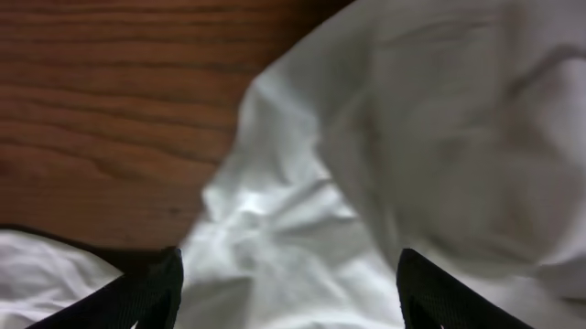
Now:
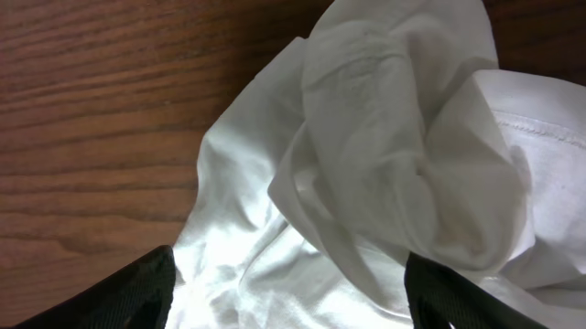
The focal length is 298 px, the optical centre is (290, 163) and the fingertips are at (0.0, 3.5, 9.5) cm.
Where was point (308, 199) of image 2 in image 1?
[354, 163]
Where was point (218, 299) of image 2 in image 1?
[238, 244]
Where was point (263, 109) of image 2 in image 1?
[322, 62]
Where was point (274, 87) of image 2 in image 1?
[338, 39]
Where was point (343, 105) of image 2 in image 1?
[418, 66]
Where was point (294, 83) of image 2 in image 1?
[362, 38]
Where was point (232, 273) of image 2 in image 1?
[255, 223]
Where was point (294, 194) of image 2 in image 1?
[343, 155]
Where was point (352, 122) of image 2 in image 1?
[423, 87]
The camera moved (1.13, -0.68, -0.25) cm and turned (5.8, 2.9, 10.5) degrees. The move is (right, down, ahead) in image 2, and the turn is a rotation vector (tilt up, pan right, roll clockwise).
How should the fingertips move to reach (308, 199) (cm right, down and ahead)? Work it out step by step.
In image 1: (354, 163)
Lens distortion: small
Corrected for the turn = (354, 163) rotated by (-5.8, -2.9, -10.5) degrees = (340, 183)
Shift in x = 340 - 308 = 32 px
Pixels from centre = 340 - 290 = 50 px
Depth = (focal length * move right - pixels from centre * move ahead) / shift = (298 * 1.13 - 50 * (-0.25)) / 32 = (336.74 - (-12.5)) / 32 = 349.24 / 32 = 10.9 cm
Right of the camera = (x - centre x) * depth / focal length = (308 - 290) * 10.9 / 298 = 0.7 cm
Down from the camera = (y - centre y) * depth / focal length = (199 - 163) * 10.9 / 298 = 1.3 cm
From the fingertips = (right, down, depth) - fingertips = (0.7, 1.3, 10.9) - (0.0, 3.5, 9.5) = (0.7, -2.2, 1.4) cm
Between the fingers? no
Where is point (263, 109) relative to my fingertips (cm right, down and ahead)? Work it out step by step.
In image 1: (322, 62)
Lens distortion: small
Corrected for the turn = (322, 62) rotated by (-5.8, -2.9, -10.5) degrees = (291, 92)
Shift in x = 291 - 263 = 28 px
Pixels from centre = 291 - 290 = 1 px
Depth = (focal length * move right - pixels from centre * move ahead) / shift = (298 * 1.13 - 1 * (-0.25)) / 28 = (336.74 - (-0.25)) / 28 = 336.99 / 28 = 12.0 cm
Right of the camera = (x - centre x) * depth / focal length = (263 - 290) * 12.0 / 298 = -1.1 cm
Down from the camera = (y - centre y) * depth / focal length = (109 - 163) * 12.0 / 298 = -2.2 cm
From the fingertips = (right, down, depth) - fingertips = (-1.1, -2.2, 12.0) - (0.0, 3.5, 9.5) = (-1.1, -5.7, 2.5) cm
Between the fingers? no
